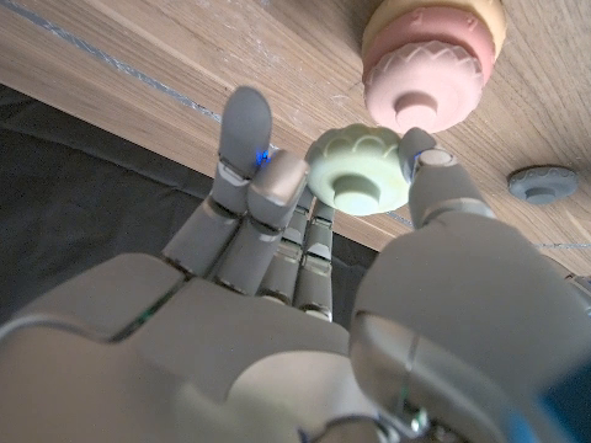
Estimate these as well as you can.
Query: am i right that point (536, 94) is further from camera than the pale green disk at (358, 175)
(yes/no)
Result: yes
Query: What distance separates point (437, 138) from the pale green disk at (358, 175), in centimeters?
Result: 21.9
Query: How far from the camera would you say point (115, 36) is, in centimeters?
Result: 28.7
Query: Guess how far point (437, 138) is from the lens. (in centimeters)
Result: 30.1
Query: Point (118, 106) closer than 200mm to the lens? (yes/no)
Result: no
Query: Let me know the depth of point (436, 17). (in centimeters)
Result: 15.9
